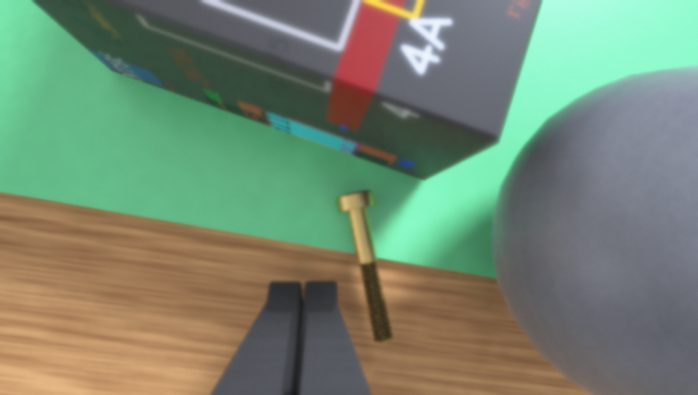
<question>the ball seen at column 608, row 236 or the point at column 313, row 139 nearer to camera
Use a full sentence.</question>
<answer>Of the point at column 313, row 139 and the ball seen at column 608, row 236, the one nearer the lens is the ball seen at column 608, row 236.</answer>
<question>How far does the bolt seen at column 367, row 260 lie from the point of view of this shot? A rough figure will do. Use a full sentence.</question>
<answer>The depth of the bolt seen at column 367, row 260 is 12 cm.</answer>
<question>Depth estimate for the point at column 54, row 233, please. A rough figure will do. Use a full sentence.</question>
<answer>The photo places the point at column 54, row 233 at a depth of 12 cm.</answer>
<question>Which of these two is further from the camera: the point at column 421, row 282, the point at column 93, row 38? Use a full sentence.</question>
<answer>Between the point at column 93, row 38 and the point at column 421, row 282, the one that lies farther from the camera is the point at column 421, row 282.</answer>
<question>What's the distance to the point at column 2, row 200 from the camera position? A rough figure will do. Use a full sentence.</question>
<answer>The range from the camera to the point at column 2, row 200 is 12 cm.</answer>
<question>Camera-to-point at column 48, row 95 range? A rough figure will do. Use a full sentence.</question>
<answer>The point at column 48, row 95 sits 12 cm from the camera.</answer>
